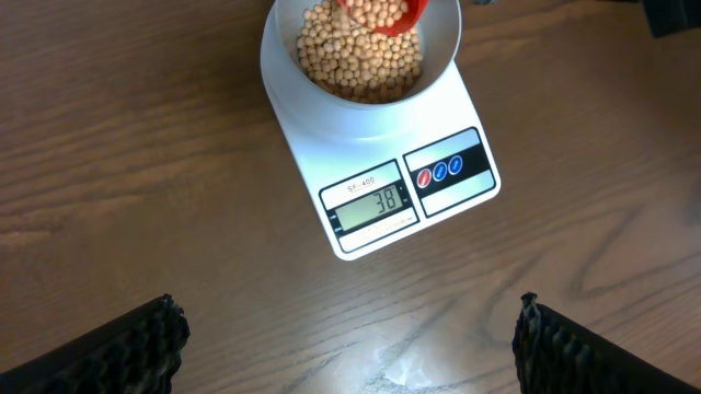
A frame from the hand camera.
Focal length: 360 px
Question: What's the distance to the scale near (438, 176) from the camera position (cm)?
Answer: 29.1

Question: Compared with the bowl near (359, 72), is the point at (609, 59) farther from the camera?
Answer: Yes

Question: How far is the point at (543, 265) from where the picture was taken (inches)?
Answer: 12.4

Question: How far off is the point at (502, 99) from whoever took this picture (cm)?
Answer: 32.1

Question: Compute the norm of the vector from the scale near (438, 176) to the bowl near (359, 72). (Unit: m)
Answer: 0.104

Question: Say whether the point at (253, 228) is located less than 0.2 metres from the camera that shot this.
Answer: No

